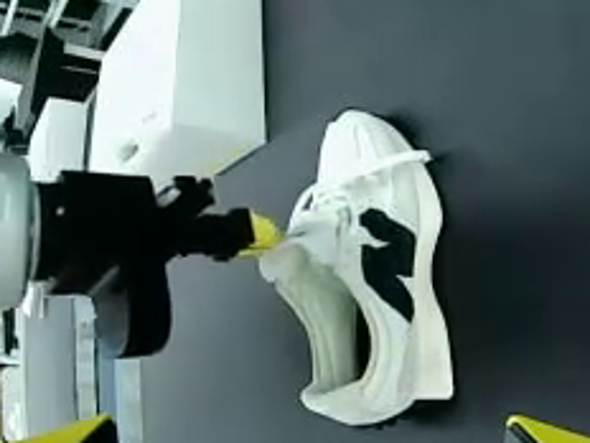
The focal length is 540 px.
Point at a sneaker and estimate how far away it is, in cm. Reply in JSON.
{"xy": [362, 235], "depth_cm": 44.1}
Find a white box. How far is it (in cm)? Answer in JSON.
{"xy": [181, 75], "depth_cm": 63.4}
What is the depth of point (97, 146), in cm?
93.0
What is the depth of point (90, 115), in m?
1.645
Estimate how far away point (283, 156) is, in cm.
67.4
